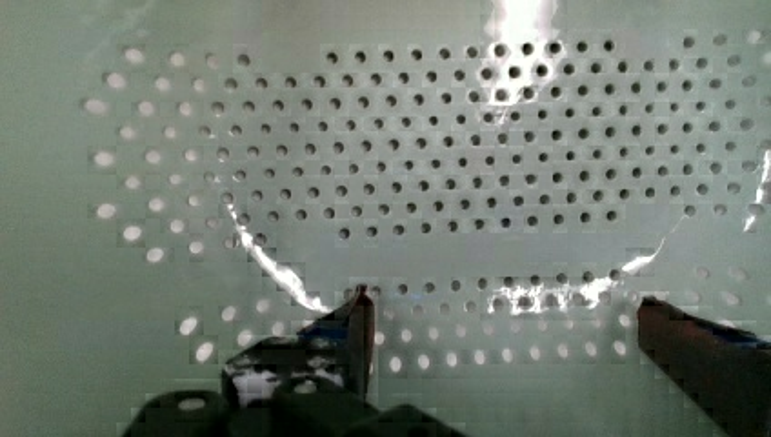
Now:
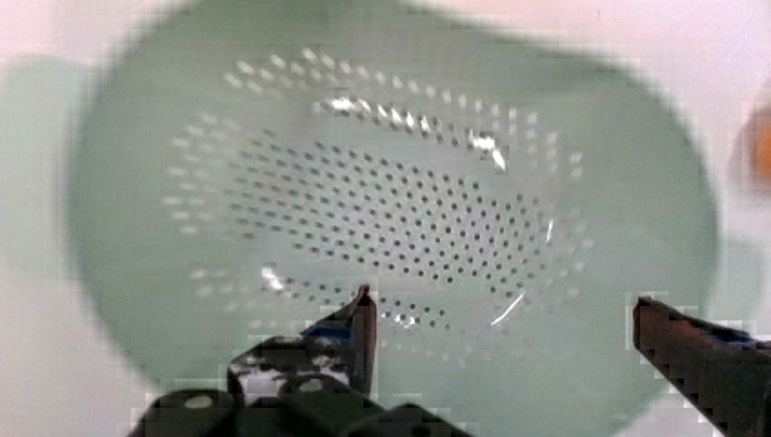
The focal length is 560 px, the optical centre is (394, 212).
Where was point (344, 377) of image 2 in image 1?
on the gripper
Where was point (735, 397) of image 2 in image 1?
on the gripper
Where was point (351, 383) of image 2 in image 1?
on the gripper
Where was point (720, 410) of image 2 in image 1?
on the gripper
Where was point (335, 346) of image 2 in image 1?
on the gripper
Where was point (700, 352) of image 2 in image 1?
on the gripper
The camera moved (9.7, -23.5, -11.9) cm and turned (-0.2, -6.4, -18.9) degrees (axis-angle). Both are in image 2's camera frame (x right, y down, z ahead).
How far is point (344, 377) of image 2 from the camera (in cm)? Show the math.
In image 1: it moves with the camera, so can't triangulate
Estimated depth ≈ 10.9 cm
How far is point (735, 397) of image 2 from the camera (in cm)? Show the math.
In image 1: it moves with the camera, so can't triangulate
Estimated depth ≈ 12.3 cm
